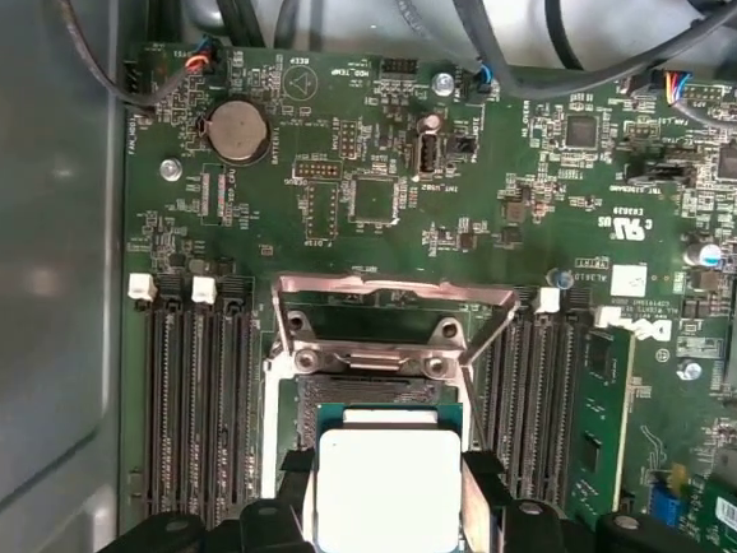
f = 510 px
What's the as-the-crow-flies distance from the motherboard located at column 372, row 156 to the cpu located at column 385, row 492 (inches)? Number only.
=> 4.4
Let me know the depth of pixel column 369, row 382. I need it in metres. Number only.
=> 0.182
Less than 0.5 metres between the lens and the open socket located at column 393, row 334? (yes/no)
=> Yes.
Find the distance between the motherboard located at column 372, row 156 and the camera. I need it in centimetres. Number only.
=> 18.2
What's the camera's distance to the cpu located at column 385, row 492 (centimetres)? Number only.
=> 14.6
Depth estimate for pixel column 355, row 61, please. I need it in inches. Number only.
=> 7.1
